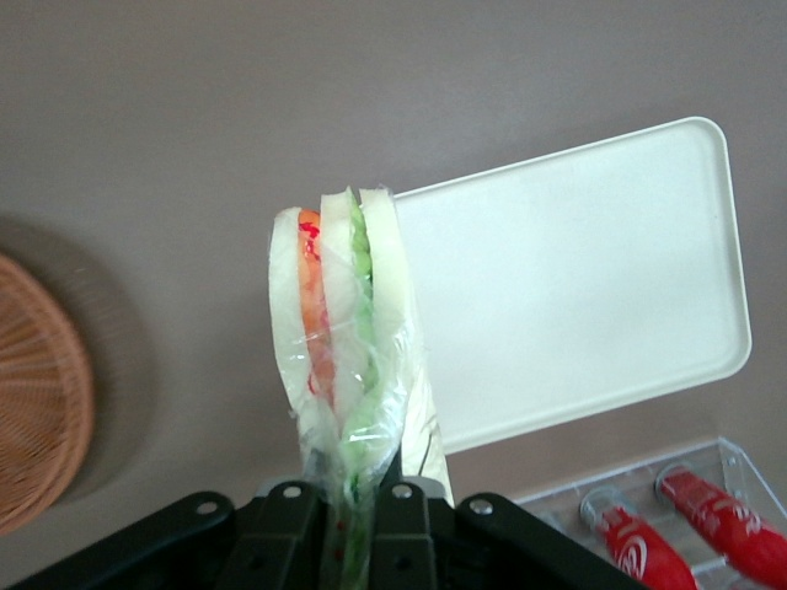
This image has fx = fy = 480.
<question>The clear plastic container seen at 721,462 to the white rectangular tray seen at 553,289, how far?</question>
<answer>27.4 centimetres</answer>
